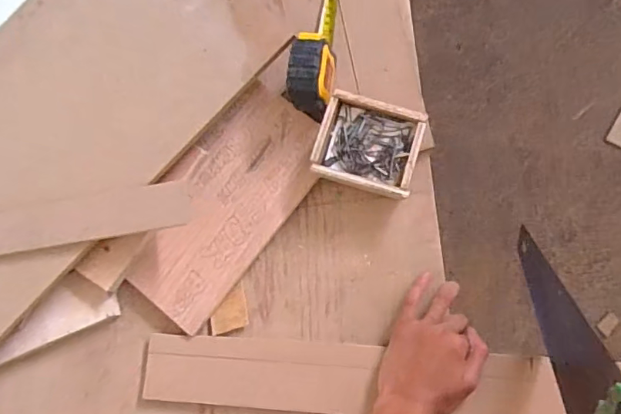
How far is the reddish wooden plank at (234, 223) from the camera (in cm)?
60.5
